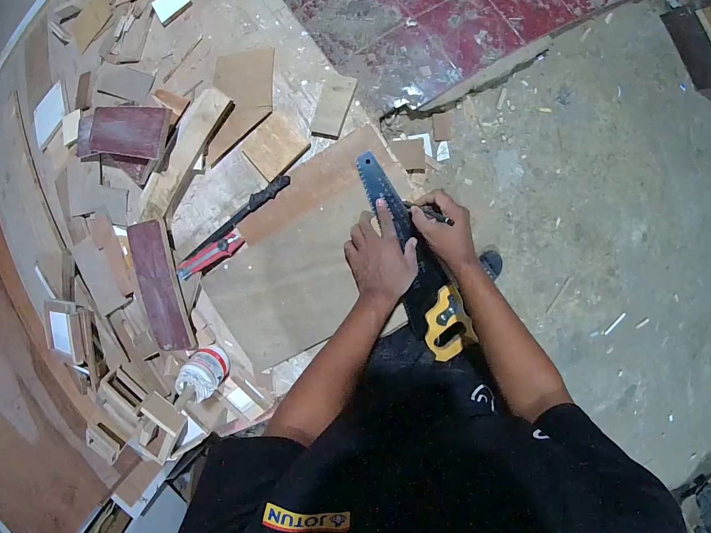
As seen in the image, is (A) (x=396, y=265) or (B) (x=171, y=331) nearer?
(A) (x=396, y=265)

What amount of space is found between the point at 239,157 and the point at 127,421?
0.717 metres

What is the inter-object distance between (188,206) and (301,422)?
0.491m

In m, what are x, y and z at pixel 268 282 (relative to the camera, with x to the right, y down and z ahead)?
(-0.165, 0.030, 0.647)

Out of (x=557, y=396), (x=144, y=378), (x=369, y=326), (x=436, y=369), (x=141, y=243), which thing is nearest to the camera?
(x=557, y=396)

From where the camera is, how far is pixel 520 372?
0.411 metres

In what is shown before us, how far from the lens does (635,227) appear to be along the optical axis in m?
1.236

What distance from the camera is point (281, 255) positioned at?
0.636m

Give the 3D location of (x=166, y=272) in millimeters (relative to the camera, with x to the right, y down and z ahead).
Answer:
(-382, 15, 629)

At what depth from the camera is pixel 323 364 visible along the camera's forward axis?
1.509ft

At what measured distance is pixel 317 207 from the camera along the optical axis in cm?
61.7

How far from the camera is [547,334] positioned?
1414mm

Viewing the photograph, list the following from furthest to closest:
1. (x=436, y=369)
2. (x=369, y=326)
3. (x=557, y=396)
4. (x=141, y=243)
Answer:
1. (x=141, y=243)
2. (x=436, y=369)
3. (x=369, y=326)
4. (x=557, y=396)

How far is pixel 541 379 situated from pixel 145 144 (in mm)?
755

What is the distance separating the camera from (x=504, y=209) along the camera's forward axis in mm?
1281

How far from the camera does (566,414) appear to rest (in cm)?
33.3

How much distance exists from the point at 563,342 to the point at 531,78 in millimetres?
1194

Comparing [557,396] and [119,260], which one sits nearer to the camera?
[557,396]

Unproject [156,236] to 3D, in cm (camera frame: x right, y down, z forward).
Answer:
(-39.9, -5.7, 61.5)

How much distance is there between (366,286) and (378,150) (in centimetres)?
24.3

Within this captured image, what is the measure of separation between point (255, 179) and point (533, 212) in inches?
44.12

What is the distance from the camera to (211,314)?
0.698 metres

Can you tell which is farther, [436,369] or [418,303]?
[418,303]
